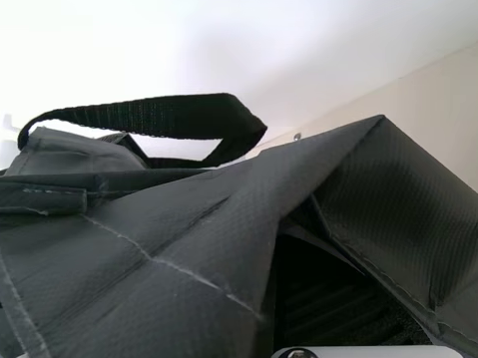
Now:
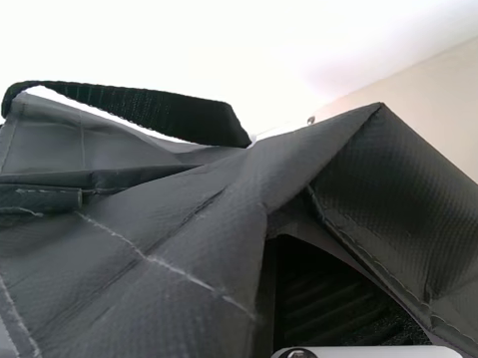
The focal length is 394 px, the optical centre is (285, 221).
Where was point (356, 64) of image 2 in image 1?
[337, 80]
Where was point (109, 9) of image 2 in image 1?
[92, 36]
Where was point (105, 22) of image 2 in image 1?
[89, 48]
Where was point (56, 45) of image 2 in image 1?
[41, 71]
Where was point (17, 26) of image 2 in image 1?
[2, 54]
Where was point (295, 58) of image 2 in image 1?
[277, 76]
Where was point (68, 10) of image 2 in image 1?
[52, 38]
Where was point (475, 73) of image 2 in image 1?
[451, 86]
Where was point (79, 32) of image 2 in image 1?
[64, 58]
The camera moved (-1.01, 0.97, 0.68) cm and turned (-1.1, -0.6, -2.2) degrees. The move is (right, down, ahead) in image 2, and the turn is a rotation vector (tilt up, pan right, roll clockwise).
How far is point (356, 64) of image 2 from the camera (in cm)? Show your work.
Match in image 1: (337, 80)
Lens distortion: small
Corrected for the turn = (337, 80) rotated by (1.1, 0.6, 2.2) degrees = (347, 73)
Disparity in x = 347 - 356 = -9 px, too small to triangulate
Estimated depth ~ 49.9 cm
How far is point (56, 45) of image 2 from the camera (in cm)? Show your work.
Match in image 1: (41, 71)
Lens distortion: small
Corrected for the turn = (41, 71) rotated by (1.1, 0.6, 2.2) degrees = (51, 54)
Disparity in y = 54 - 45 = 9 px, too small to triangulate
Estimated depth ~ 54.5 cm
